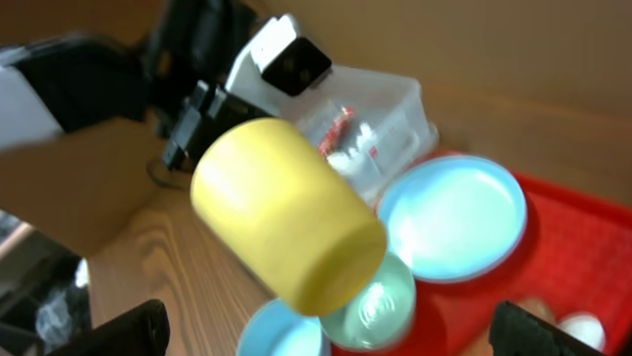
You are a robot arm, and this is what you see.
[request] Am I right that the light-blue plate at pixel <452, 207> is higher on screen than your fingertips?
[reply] yes
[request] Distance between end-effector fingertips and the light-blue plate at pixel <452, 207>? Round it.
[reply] approximately 39 centimetres
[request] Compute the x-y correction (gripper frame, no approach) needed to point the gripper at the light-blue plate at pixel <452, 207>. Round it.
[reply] 16 centimetres to the right, then 14 centimetres down
